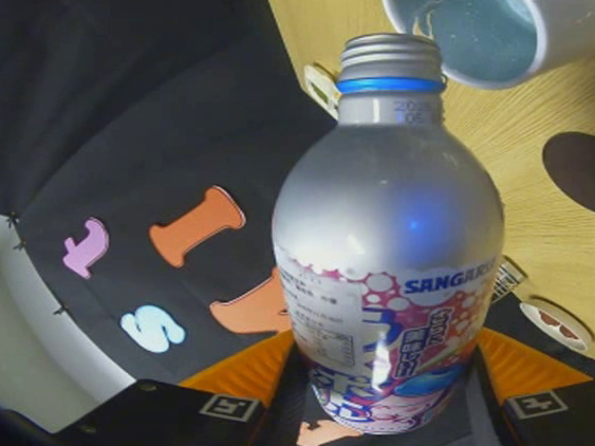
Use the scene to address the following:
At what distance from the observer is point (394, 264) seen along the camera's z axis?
7.3 centimetres

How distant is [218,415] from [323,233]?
62 millimetres

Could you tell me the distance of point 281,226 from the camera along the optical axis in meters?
0.090

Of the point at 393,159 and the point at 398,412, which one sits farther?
the point at 398,412

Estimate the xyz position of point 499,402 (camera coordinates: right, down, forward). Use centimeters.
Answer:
(5.2, 5.9, 7.2)

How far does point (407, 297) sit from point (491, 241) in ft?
0.091

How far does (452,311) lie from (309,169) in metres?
0.056

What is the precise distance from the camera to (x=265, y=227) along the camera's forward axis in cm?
71.5

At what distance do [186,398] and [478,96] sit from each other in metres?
0.244

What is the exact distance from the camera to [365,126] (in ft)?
0.273

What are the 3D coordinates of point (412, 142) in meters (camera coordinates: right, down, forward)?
(0.027, -0.022, 0.078)

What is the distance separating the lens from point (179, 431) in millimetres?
68

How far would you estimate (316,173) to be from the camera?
84mm

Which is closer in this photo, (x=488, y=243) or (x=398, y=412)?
(x=488, y=243)

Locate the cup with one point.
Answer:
(523, 11)

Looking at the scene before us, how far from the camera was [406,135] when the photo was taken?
0.257 feet

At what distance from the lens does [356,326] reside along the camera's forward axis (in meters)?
0.084
